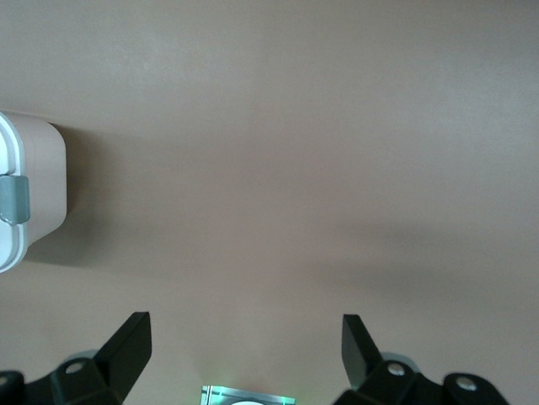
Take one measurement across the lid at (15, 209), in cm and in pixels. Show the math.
Physical size ~ 18.9 cm
Edges: (15, 127), (15, 265)
Size in pixels = 265 - 127 = 138 px
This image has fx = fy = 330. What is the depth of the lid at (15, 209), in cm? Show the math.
Depth = focal length * physical size / size in pixels = 330 * 18.9 / 138 = 45.2 cm
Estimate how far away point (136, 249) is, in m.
0.603
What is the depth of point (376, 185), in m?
0.563
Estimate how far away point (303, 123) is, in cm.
54.2
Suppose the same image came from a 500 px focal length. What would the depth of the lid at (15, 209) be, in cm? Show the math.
Depth = focal length * physical size / size in pixels = 500 * 18.9 / 138 = 68.5 cm
